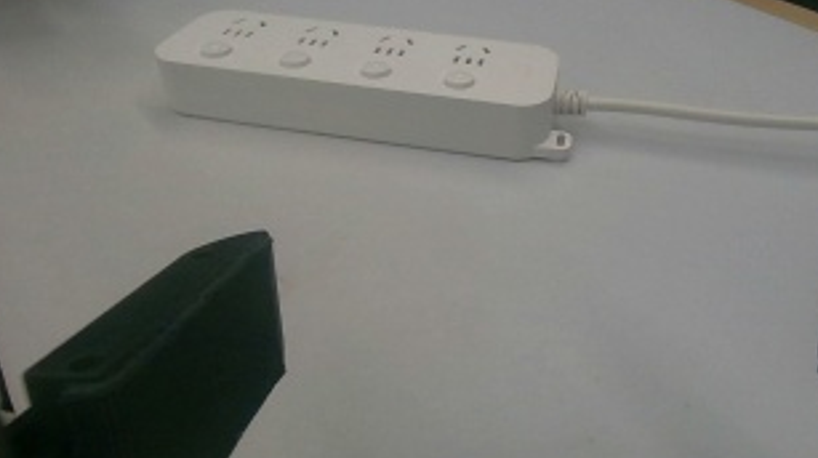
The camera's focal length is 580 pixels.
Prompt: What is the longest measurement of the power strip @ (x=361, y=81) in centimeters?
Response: 19.7 centimetres

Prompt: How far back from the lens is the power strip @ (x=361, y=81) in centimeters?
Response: 27.9 centimetres

